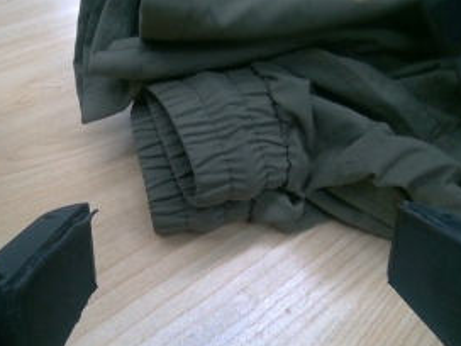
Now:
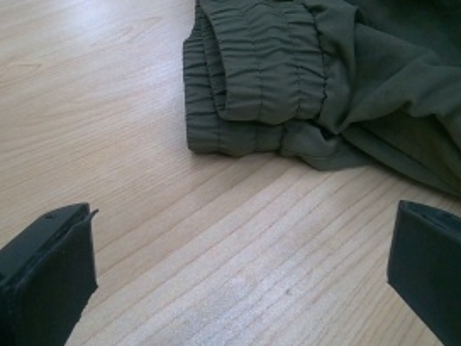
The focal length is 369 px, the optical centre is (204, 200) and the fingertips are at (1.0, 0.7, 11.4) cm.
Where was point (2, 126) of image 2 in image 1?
[23, 144]
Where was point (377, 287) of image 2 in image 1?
[371, 309]
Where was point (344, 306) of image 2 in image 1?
[340, 325]
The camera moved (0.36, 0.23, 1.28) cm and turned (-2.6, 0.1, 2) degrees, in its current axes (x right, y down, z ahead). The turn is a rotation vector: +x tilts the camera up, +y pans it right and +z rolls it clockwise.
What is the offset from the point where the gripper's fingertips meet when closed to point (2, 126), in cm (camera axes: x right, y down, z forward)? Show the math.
Match in image 1: (23, 144)
Lens distortion: small
With the camera's turn undone = (23, 144) rotated by (2.6, -0.1, -2) degrees = (19, 133)
Disparity in x = 19 - 2 = 17 px
Pixels from centre = 19 - 204 = -185 px
Depth = (focal length * move right - pixels from centre * move ahead) / disparity = (369 * 0.36 - (-185) * 1.28) / 17 = (132.84 - (-236.8)) / 17 = 369.64 / 17 = 21.7 cm
Right of the camera = (x - centre x) * depth / focal length = (2 - 204) * 21.7 / 369 = -11.9 cm
Down from the camera = (y - centre y) * depth / focal length = (126 - 200) * 21.7 / 369 = -4.4 cm
Offset = (right, down, depth) - fingertips = (-11.9, -4.4, 21.7) - (1.0, 0.7, 11.4) = (-12.9, -5.1, 10.3) cm
Between the fingers? no
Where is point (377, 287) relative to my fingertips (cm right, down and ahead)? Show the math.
Match in image 1: (371, 309)
Lens distortion: small
With the camera's turn undone = (371, 309) rotated by (2.6, -0.1, -2) degrees = (372, 285)
Disparity in x = 372 - 377 = -5 px, too small to triangulate
Estimated depth ~ 15.1 cm
Right of the camera = (x - centre x) * depth / focal length = (377 - 204) * 15.1 / 369 = 7.1 cm
Down from the camera = (y - centre y) * depth / focal length = (287 - 200) * 15.1 / 369 = 3.6 cm
Offset = (right, down, depth) - fingertips = (7.1, 3.6, 15.1) - (1.0, 0.7, 11.4) = (6.1, 2.9, 3.7) cm
Between the fingers? no
